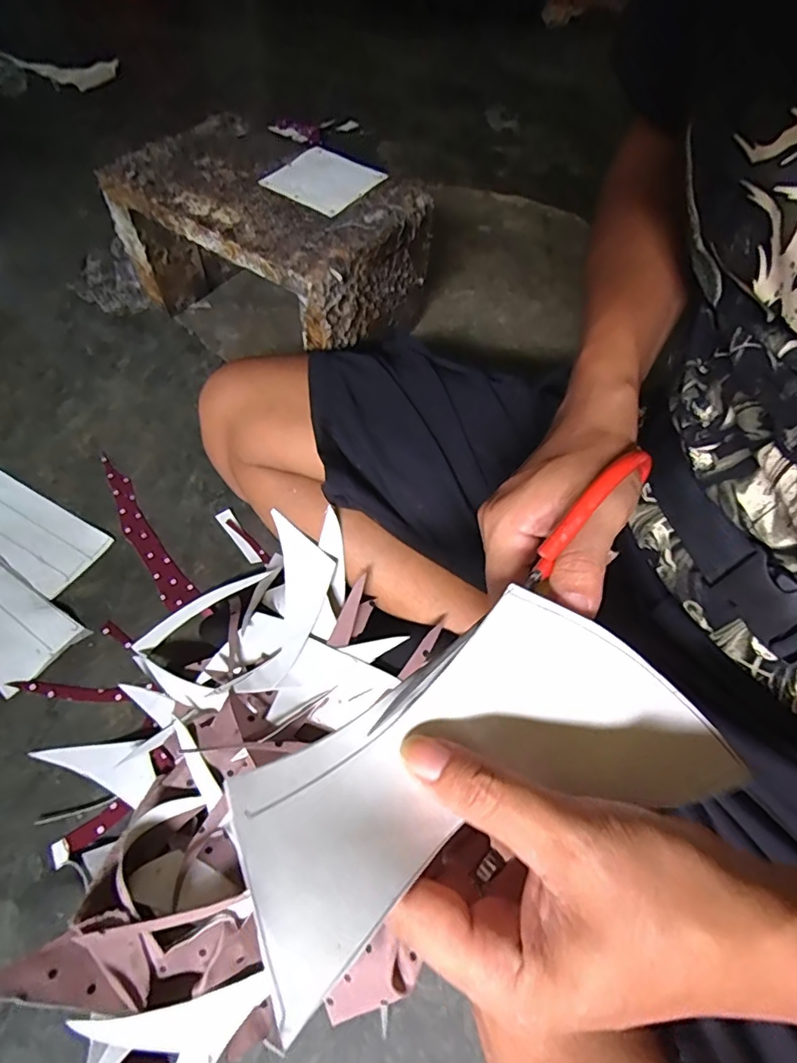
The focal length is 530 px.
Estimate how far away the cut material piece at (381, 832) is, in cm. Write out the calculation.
Edge pixels: (275, 1027), (741, 760)
Physical size ≈ 21.3 cm
Apparent size = √((741 − 275)² + (1027 − 760)²) = 537 px
Depth = focal length × physical size ÷ apparent size = 530 × 21.3 ÷ 537 = 21.0 cm
